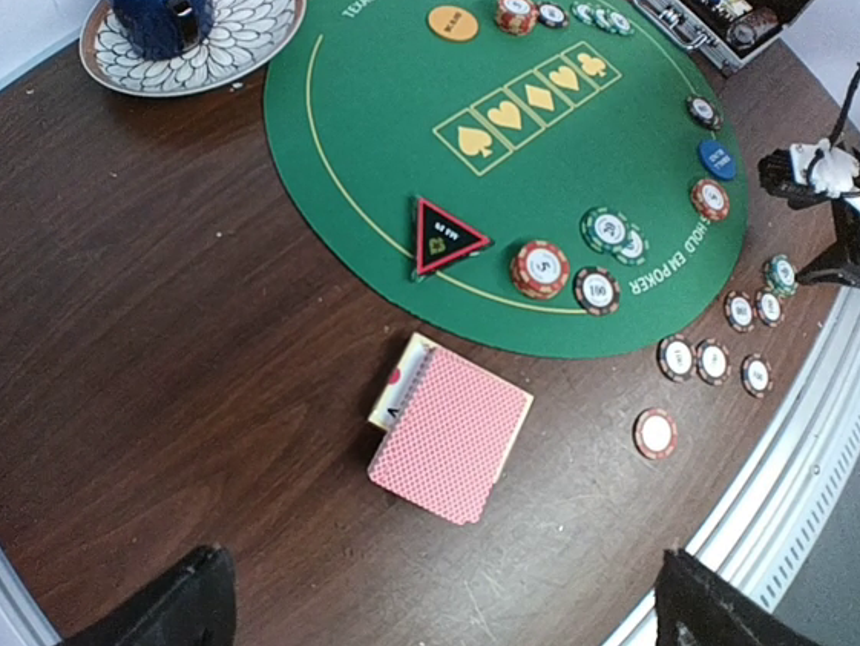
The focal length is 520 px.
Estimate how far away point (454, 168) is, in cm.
39.9
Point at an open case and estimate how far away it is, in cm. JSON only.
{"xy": [730, 5], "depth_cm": 55.2}
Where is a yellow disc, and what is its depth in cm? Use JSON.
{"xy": [451, 23], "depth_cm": 44.6}
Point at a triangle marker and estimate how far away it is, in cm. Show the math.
Pixel: (448, 235)
Endpoints: (416, 238), (488, 238)
Size in the image = 488 - 416 = 72 px
Real size ~ 5.3 cm
Distance = focal length * real size / size in the image = 520 * 5.3 / 72 = 38.3 cm
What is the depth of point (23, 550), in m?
0.26
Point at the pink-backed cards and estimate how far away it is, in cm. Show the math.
Pixel: (449, 435)
Endpoints: (417, 505), (487, 372)
Size in the image = sqrt((487 - 417)**2 + (505 - 372)**2) = 150 px
Real size ~ 9.2 cm
Distance = focal length * real size / size in the image = 520 * 9.2 / 150 = 31.9 cm
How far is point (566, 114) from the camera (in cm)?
44.1
